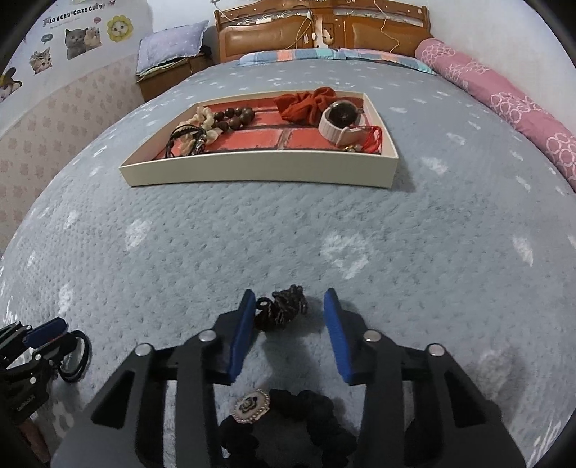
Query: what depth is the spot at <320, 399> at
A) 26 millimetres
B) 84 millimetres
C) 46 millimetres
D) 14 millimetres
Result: B) 84 millimetres
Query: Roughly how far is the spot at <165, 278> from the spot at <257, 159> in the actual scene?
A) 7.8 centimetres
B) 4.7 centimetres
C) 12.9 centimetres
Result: C) 12.9 centimetres
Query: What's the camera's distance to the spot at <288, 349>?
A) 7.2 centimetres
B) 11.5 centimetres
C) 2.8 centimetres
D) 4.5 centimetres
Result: B) 11.5 centimetres
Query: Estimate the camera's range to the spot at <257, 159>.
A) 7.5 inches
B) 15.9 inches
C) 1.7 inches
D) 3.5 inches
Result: A) 7.5 inches
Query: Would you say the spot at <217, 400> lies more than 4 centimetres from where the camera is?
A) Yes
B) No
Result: A) Yes
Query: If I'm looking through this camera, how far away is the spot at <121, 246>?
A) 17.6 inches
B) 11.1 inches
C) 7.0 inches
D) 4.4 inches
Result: C) 7.0 inches
